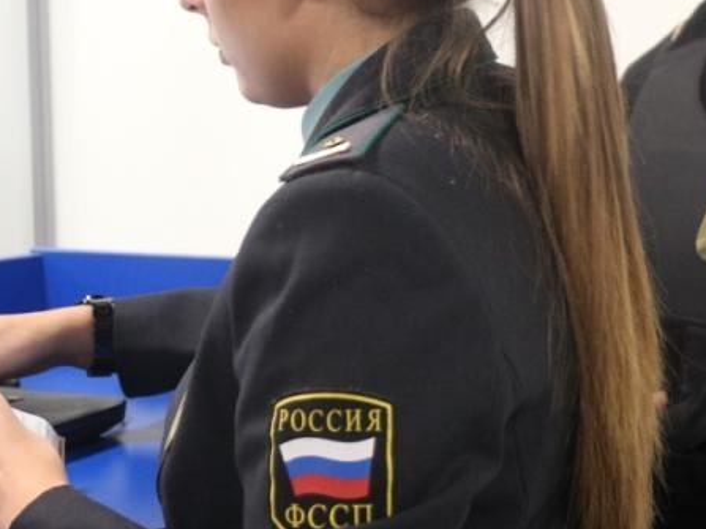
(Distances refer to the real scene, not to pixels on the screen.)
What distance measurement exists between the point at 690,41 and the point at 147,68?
6.14 feet

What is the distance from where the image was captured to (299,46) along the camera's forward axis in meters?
1.00

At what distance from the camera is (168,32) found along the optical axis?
3492 mm

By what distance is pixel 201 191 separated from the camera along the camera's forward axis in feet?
11.3

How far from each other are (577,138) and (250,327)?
0.22m

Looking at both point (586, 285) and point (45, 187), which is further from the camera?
point (45, 187)

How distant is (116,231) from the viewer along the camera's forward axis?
3.69 meters

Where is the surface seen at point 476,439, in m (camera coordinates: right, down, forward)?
(0.06, 0.09, 0.89)

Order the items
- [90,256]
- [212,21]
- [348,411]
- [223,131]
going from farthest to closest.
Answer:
[223,131] > [90,256] > [212,21] > [348,411]

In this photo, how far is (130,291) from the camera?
1720mm

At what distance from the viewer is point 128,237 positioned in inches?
144

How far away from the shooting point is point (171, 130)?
3498mm

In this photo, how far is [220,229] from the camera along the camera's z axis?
11.2 feet

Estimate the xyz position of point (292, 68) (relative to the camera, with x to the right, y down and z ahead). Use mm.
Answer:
(-36, -119, 1006)

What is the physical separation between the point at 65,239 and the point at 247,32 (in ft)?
9.47

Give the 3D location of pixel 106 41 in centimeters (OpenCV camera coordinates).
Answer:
(-55, -49, 364)

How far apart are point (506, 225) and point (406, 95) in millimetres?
93

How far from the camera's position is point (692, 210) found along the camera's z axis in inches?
67.6

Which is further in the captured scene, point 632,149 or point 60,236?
point 60,236

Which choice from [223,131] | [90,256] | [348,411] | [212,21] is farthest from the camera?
[223,131]

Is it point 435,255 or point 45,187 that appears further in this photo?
point 45,187

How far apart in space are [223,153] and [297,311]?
2510 millimetres

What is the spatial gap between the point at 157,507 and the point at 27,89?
280 cm
